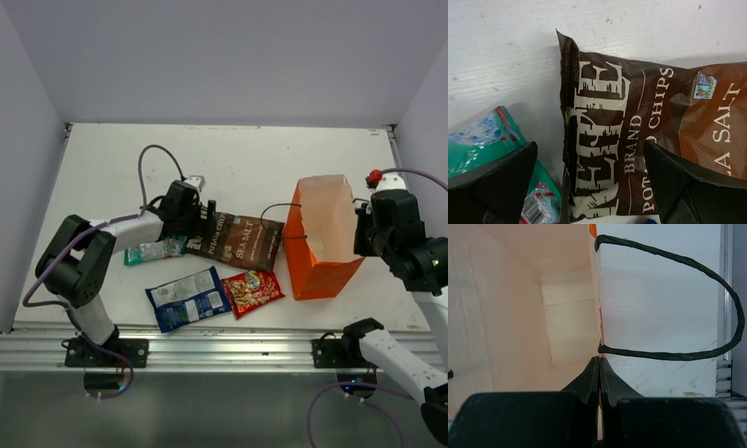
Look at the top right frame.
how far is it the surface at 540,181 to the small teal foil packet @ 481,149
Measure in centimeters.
About 5.9 centimeters.
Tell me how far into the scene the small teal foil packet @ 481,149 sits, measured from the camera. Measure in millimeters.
It's about 134 millimeters away.
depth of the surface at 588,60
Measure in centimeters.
I'd estimate 13.3 centimeters.
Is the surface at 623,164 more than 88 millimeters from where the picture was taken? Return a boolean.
true
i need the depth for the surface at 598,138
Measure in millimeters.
Close to 141 millimeters.
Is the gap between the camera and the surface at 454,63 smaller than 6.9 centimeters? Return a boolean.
false
